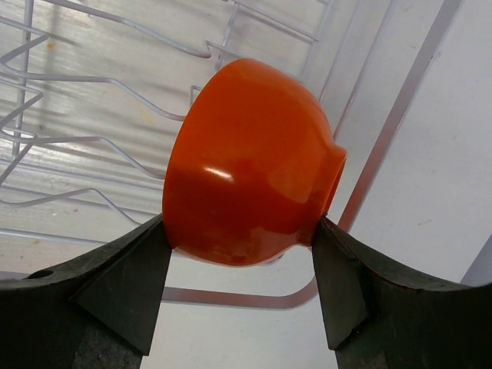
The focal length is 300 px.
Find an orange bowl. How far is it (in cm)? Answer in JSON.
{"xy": [255, 168], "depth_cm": 11.5}
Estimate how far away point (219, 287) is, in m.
0.306
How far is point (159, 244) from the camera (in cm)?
12.7
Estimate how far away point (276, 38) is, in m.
0.226
